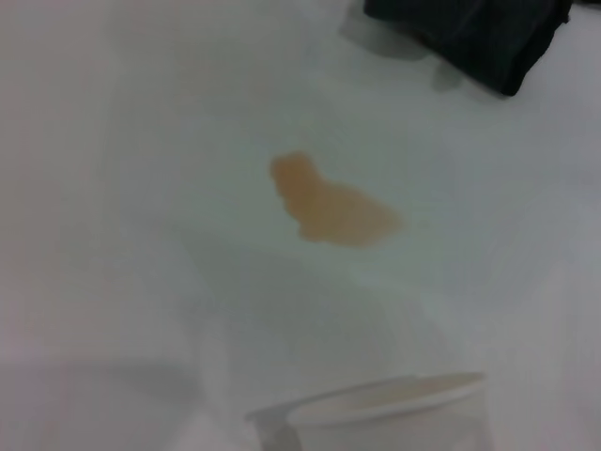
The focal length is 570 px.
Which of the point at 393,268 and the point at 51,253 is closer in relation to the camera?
the point at 51,253

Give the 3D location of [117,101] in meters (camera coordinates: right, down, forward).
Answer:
(-0.083, -0.060, 0.270)

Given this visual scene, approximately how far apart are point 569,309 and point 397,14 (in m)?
0.168

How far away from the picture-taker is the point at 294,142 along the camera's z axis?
281 millimetres

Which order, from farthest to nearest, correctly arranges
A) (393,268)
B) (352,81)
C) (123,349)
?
(352,81), (393,268), (123,349)

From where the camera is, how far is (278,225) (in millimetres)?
263

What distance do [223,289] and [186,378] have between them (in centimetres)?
4.0

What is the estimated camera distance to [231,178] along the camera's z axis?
0.267 metres

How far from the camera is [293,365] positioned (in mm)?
241

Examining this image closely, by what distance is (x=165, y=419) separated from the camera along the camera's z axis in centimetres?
22.3

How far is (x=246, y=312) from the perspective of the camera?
0.245m

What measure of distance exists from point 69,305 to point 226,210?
77 millimetres

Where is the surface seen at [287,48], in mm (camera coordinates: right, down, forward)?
(-3, -95, 301)

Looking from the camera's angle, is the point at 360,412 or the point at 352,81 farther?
the point at 352,81

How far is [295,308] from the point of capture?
25.0cm

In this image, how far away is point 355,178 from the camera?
0.920 ft

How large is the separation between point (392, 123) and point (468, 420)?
14.8 centimetres

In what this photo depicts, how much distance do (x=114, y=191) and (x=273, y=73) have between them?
4.00 inches

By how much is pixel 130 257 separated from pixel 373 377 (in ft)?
0.379

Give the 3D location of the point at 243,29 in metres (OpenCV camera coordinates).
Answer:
(-0.026, -0.104, 0.300)

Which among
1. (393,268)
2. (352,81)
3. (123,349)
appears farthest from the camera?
(352,81)

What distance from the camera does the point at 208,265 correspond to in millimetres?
249

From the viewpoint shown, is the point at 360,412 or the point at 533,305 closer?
the point at 360,412
